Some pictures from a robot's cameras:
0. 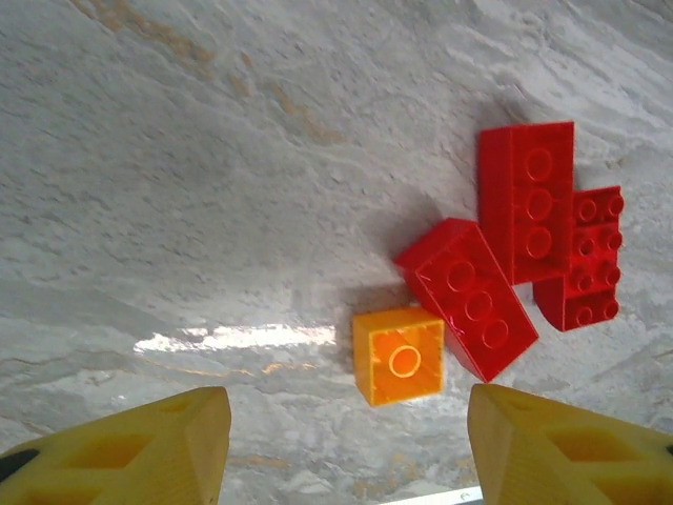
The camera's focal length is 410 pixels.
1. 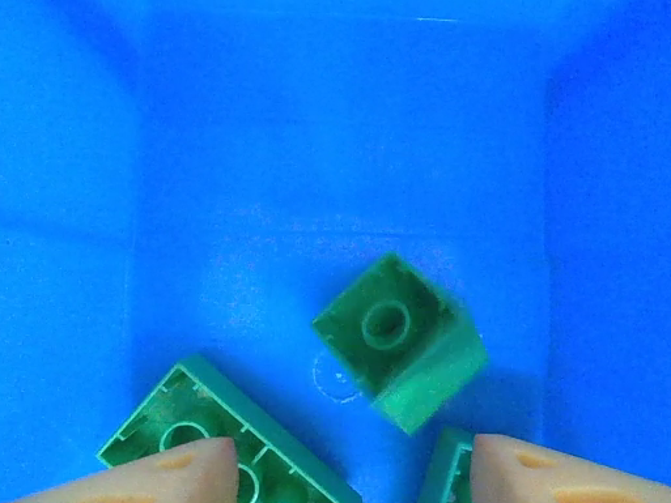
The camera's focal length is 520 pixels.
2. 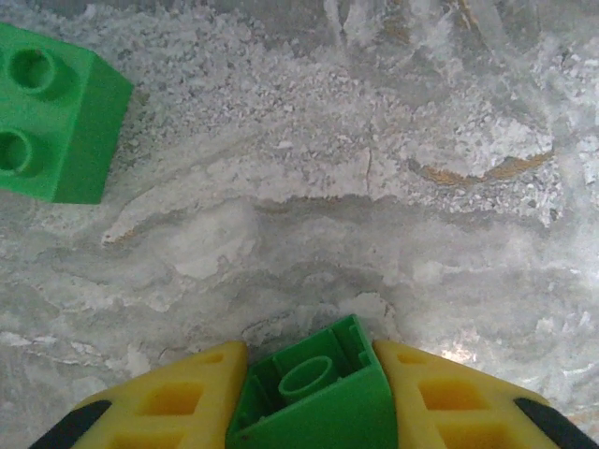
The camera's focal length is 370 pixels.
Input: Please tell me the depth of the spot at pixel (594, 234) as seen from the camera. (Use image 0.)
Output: ~18.0 centimetres
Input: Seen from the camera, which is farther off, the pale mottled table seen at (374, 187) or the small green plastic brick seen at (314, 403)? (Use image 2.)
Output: The pale mottled table
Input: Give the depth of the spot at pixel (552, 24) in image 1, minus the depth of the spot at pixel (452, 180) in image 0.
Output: -2.3 centimetres
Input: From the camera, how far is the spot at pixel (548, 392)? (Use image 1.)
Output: ~15.3 centimetres
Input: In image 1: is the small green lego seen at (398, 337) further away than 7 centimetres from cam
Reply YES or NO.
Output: YES
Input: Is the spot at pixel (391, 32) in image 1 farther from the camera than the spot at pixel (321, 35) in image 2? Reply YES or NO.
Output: YES
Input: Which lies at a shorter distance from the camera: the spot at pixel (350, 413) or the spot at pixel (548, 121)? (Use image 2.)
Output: The spot at pixel (350, 413)
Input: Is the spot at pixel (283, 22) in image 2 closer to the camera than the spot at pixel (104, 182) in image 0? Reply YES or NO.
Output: YES
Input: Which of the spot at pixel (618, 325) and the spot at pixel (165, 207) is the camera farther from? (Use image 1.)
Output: The spot at pixel (165, 207)
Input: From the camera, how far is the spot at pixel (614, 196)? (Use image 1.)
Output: ~12.8 centimetres
